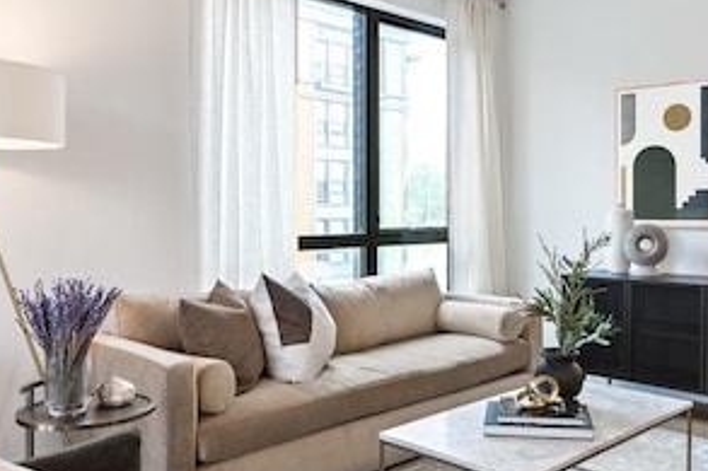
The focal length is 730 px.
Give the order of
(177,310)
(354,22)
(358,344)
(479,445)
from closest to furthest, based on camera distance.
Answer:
(479,445)
(177,310)
(358,344)
(354,22)

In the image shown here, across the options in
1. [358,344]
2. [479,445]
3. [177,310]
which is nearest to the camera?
[479,445]

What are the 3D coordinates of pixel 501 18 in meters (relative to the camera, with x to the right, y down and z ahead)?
(1.11, -1.63, 5.32)

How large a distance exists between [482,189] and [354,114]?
3.63 feet

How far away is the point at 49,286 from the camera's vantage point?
131 inches

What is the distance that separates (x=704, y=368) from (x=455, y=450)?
223cm

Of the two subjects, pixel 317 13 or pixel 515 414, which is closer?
pixel 515 414

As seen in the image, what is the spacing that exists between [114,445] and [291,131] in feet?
7.72

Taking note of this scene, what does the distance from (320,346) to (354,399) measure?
282mm

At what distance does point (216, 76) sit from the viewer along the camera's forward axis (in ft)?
12.4

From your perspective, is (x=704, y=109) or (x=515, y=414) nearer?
(x=515, y=414)

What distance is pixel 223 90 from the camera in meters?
3.78

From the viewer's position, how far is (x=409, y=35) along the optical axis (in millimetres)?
4942

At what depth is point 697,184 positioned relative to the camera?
166 inches

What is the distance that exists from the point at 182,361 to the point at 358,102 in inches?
95.6

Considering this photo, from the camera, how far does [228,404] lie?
2.81m

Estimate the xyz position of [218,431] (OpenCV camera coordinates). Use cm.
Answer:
(-47, 70, 271)

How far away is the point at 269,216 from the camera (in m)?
3.98

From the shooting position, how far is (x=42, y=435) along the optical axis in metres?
3.34

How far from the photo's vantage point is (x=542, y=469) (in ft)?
7.08

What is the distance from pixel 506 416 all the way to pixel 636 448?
132 centimetres

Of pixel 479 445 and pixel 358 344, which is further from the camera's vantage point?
pixel 358 344

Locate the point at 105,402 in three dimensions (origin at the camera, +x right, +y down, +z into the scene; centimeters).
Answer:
(-82, 56, 257)
